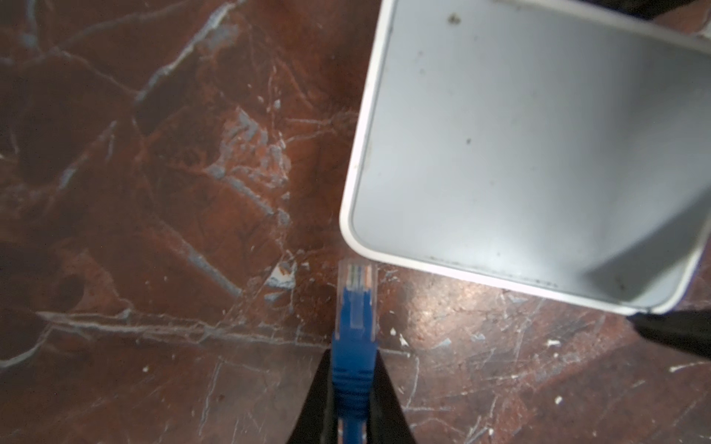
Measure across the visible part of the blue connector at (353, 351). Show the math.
Actual size: about 1.3 cm
Opposite edges: (332, 351), (376, 353)
Size in the image = sqrt((376 - 332)^2 + (353 - 351)^2) = 44 px
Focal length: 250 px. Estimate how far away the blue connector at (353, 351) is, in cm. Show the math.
Depth = focal length * actual size / size in the image = 250 * 1.3 / 44 = 7.4 cm
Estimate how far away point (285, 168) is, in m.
0.09
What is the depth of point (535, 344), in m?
0.10
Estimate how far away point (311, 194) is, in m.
0.09
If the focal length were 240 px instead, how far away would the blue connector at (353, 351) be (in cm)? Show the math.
Depth = focal length * actual size / size in the image = 240 * 1.3 / 44 = 7.1 cm
